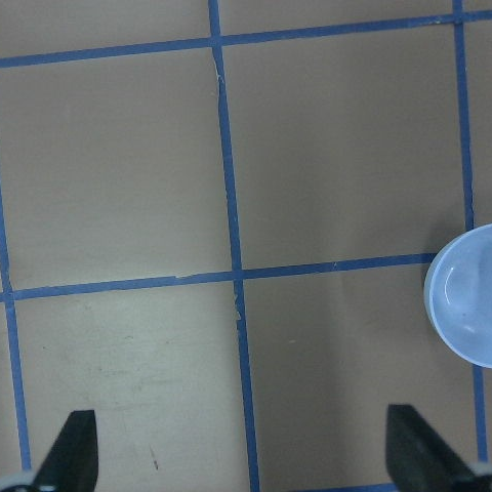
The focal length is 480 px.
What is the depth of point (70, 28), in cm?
48.2
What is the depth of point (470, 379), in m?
0.494
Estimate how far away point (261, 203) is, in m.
0.487
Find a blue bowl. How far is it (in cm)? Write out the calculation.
Pixel: (476, 286)
Opposite edges: (475, 229), (475, 363)
Apparent size = 363 - 229 = 134 px
True size ~ 12.3 cm
Distance = focal length * true size / apparent size = 480 * 12.3 / 134 = 44.1 cm
